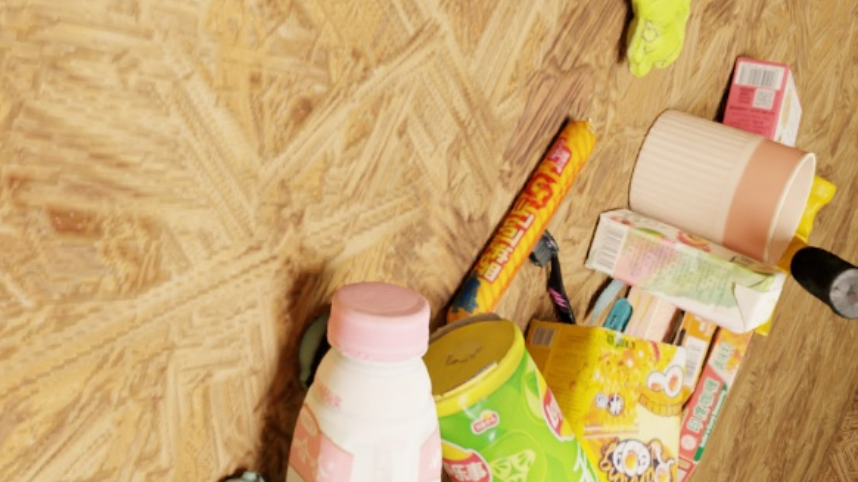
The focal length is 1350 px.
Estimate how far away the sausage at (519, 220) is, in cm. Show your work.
Edge pixels: (586, 120), (454, 321)
Actual span ≈ 13.2 cm
Span in the image = sqrt((586 - 454)^2 + (321 - 120)^2) = 240 px
Distance = focal length * actual span / span in the image = 1350 * 13.2 / 240 = 74.2 cm
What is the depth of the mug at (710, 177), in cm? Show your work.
Edge pixels: (637, 158), (804, 214)
Actual span ≈ 12.3 cm
Span in the image = sqrt((804 - 637)^2 + (214 - 158)^2) = 176 px
Distance = focal length * actual span / span in the image = 1350 * 12.3 / 176 = 94.3 cm
